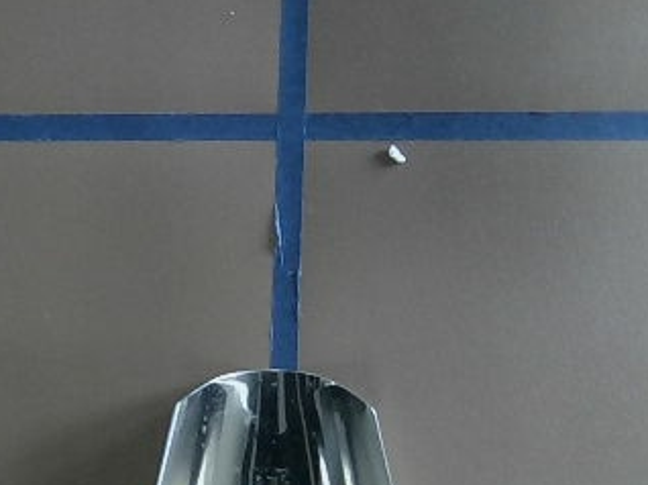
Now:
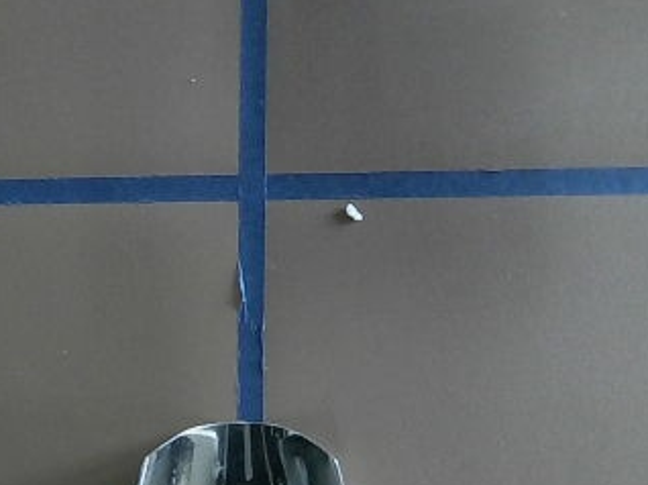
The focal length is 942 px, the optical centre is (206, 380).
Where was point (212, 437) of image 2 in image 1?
[245, 385]
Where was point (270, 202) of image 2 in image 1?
[309, 143]
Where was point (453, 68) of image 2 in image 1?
[504, 4]
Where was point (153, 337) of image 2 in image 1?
[185, 281]
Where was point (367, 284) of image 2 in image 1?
[409, 229]
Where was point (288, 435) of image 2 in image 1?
[324, 384]
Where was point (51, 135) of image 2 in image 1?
[83, 69]
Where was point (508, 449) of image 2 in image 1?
[550, 403]
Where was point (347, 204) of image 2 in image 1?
[390, 146]
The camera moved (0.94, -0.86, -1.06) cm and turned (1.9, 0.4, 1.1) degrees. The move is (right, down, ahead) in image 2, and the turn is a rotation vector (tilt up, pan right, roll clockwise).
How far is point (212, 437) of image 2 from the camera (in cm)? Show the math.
Same point in image 1: (245, 385)
Lens distortion: small
Corrected for the turn = (245, 385) rotated by (-1.9, -0.4, -1.1) degrees = (239, 416)
Shift in x = 239 - 212 = 27 px
Pixels from centre = 239 - 206 = 33 px
Depth = (focal length · move right - pixels from centre · move ahead) / shift = (942 · 0.94 - 33 · (-1.06)) / 27 = (885.48 - (-34.98)) / 27 = 920.46 / 27 = 34.1 cm
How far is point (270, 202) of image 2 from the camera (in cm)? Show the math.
Same point in image 1: (309, 143)
Lens distortion: small
Corrected for the turn = (309, 143) rotated by (-1.9, -0.4, -1.1) degrees = (297, 174)
Shift in y = 174 - 202 = -28 px
Pixels from centre = 174 - 380 = -206 px
Depth = (focal length · move down - pixels from centre · move ahead) / shift = (942 · (-0.86) - (-206) · (-1.06)) / (-28) = (-810.12 - 218.36) / (-28) = -1028.48 / (-28) = 36.7 cm
